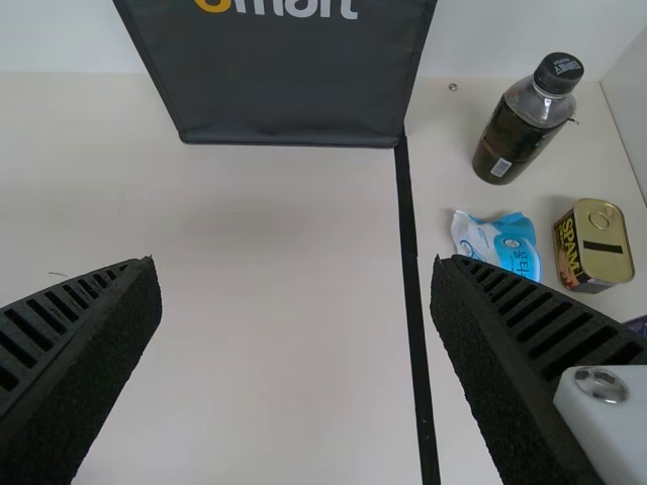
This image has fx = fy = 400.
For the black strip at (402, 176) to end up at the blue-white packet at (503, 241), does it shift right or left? Right.
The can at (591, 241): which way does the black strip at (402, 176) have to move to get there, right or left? Right.
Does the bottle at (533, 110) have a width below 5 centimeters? No.
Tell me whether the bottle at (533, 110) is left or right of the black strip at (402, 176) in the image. Right.
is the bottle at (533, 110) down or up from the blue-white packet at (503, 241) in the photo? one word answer Up.
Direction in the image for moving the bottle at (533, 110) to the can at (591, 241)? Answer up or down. Down.
